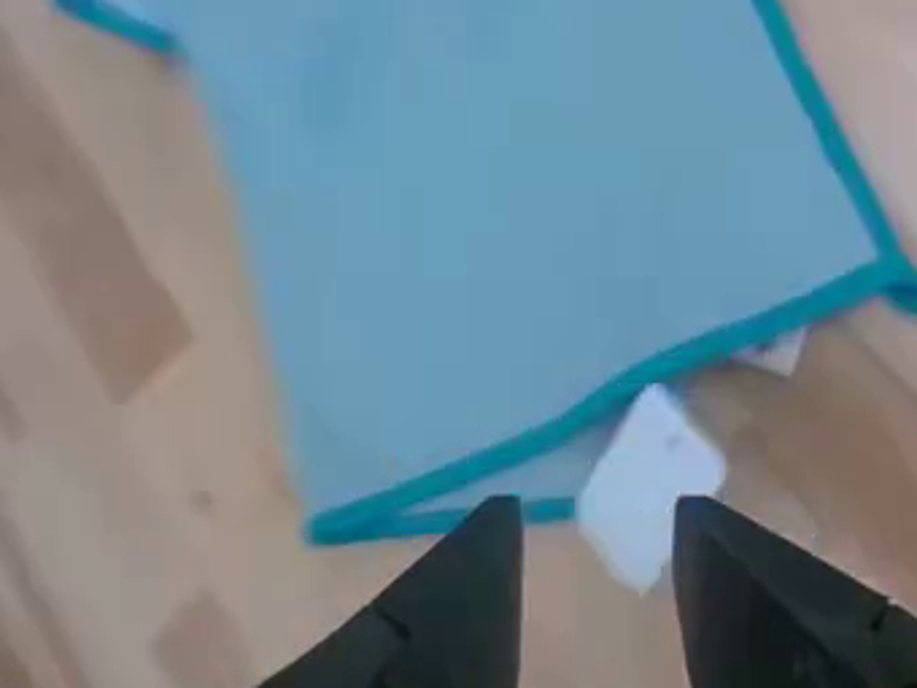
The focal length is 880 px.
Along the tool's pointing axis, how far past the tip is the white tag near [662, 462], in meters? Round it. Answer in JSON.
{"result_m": 0.11}
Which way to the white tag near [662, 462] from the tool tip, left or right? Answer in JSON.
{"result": "right"}
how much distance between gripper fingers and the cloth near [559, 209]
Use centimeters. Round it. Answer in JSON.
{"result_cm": 16}
